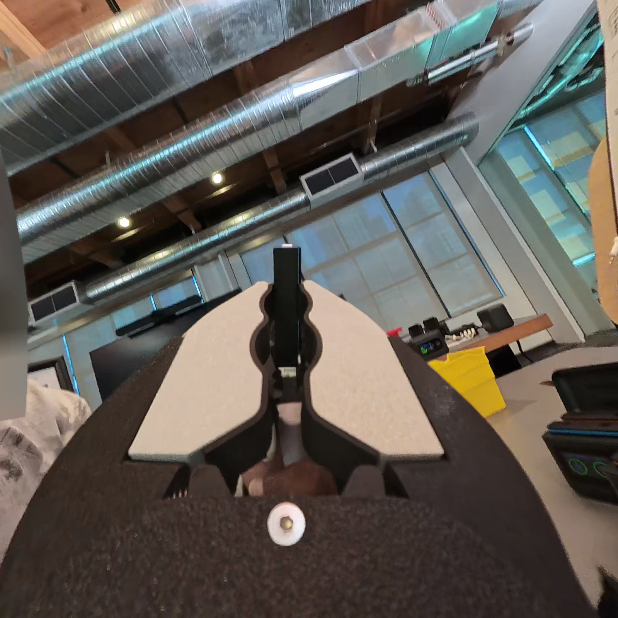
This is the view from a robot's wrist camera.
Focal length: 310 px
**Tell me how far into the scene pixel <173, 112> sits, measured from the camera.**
Approximately 2.71 metres

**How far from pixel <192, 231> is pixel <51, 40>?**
Approximately 2.36 metres

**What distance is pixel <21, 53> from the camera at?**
Approximately 1.67 metres

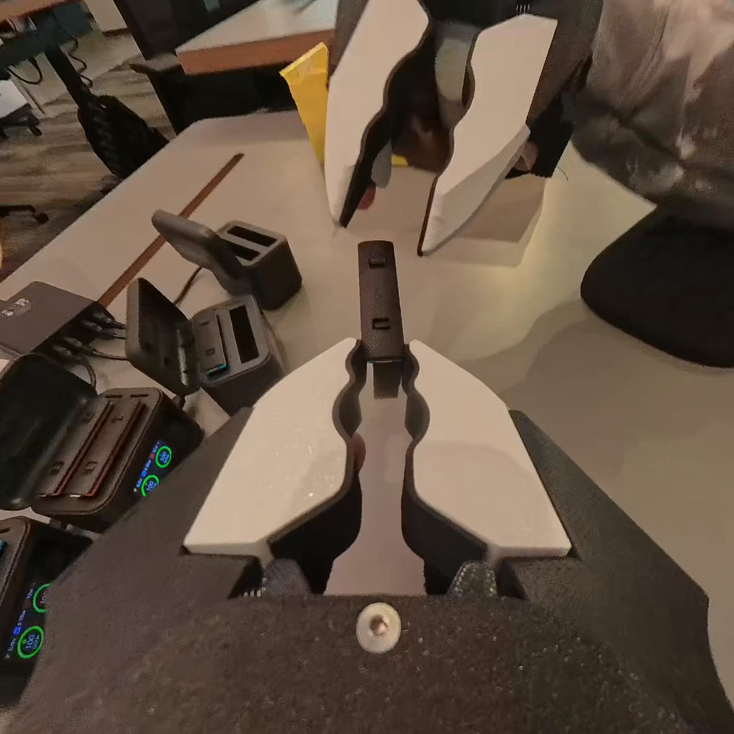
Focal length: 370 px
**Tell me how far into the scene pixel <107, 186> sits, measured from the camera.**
Approximately 2.38 metres

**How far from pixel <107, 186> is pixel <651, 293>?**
Approximately 2.98 metres

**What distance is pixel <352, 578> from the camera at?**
Approximately 0.19 metres

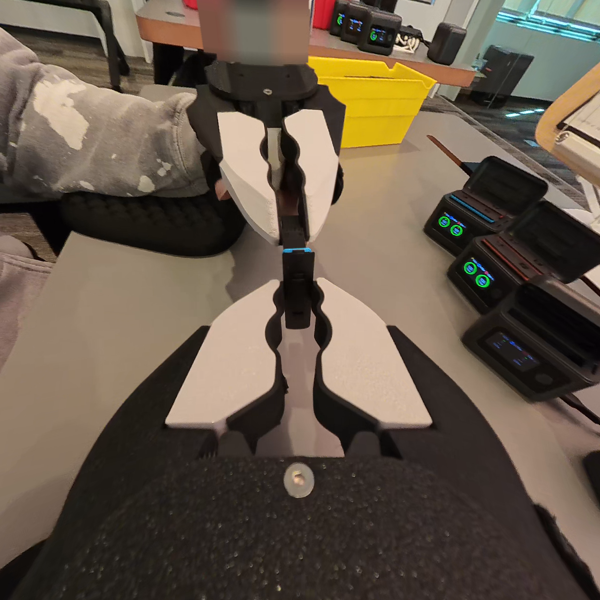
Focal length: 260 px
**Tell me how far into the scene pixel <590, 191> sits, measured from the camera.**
Approximately 0.35 metres

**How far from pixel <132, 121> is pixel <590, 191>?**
Approximately 0.57 metres

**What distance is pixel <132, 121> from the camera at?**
Approximately 0.24 metres

